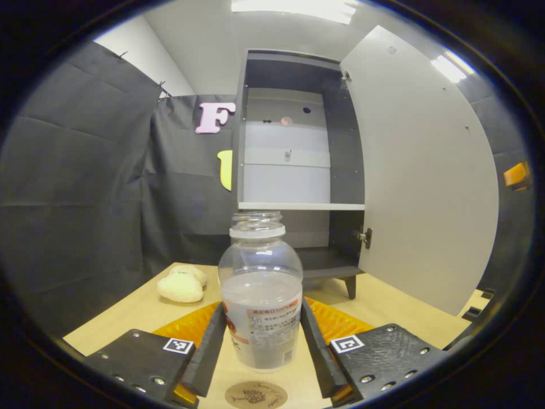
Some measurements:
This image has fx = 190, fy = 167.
Depth estimate for the pale plush toy at column 181, row 283, please. Measure in centimetres. Return JSON.
Answer:
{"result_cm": 44.6}
What's the camera depth reading for the grey cabinet at column 292, row 171 (centimetres)? Return JSON.
Answer:
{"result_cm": 73.6}
Where along the depth axis is the spot at column 281, row 319, counting from the camera (centimetres)? Return JSON.
Answer:
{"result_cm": 9.8}
distance from camera to the spot at column 143, row 143 (centimetres)? Return JSON.
Answer:
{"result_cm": 92.3}
What's the depth to the spot at column 257, row 147 (centimetres)? Return JSON.
Answer:
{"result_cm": 71.7}
